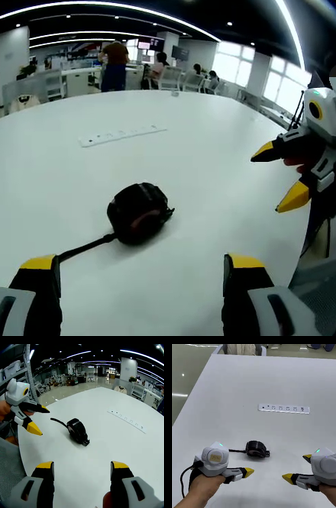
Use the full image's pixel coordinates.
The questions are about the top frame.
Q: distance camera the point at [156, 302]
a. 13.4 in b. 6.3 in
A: b.
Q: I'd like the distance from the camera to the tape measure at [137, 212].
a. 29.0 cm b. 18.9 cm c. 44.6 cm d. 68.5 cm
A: b.
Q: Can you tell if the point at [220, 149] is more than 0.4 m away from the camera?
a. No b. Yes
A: b.
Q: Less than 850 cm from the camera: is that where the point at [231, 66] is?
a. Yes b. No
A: a.
